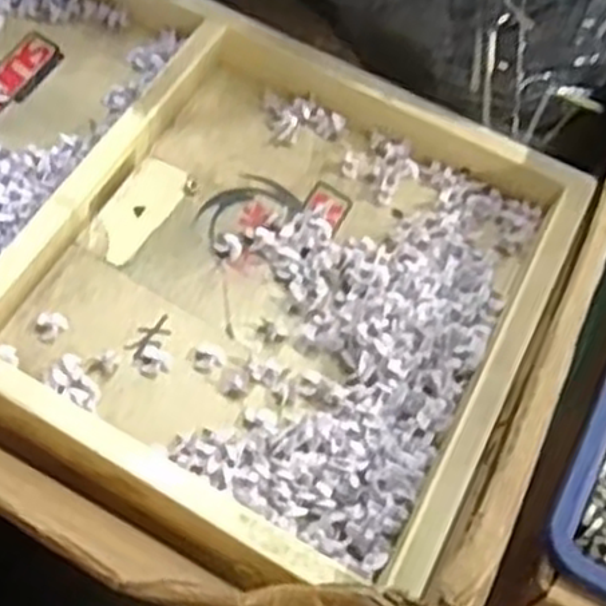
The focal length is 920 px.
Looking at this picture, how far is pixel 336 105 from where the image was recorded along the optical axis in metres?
0.38

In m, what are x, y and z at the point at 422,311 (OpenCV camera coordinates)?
(0.040, 0.003, 0.331)

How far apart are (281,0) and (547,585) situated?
0.947 feet

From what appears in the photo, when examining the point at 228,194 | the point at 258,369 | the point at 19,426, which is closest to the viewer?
the point at 19,426

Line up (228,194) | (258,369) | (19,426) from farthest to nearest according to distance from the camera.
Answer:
(228,194), (258,369), (19,426)

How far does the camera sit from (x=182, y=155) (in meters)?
0.36

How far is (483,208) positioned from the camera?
0.37m

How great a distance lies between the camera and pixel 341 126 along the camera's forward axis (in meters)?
0.38

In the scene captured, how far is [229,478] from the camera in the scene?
0.29 m

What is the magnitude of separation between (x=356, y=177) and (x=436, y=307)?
0.07m

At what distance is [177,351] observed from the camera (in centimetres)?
31.6

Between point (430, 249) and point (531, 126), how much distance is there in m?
0.07

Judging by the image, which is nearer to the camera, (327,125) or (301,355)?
(301,355)

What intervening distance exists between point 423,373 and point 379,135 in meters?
0.11

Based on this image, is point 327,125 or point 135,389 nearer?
point 135,389

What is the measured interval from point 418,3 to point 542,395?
16.4 cm

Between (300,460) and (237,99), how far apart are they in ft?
0.53

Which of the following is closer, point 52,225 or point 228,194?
point 52,225

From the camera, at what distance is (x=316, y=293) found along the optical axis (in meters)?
0.34

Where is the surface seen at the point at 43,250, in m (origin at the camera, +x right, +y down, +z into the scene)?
(-0.089, -0.018, 0.305)

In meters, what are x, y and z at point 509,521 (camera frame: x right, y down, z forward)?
(0.054, 0.058, 0.260)

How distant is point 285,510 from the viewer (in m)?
0.29

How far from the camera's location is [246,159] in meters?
0.37
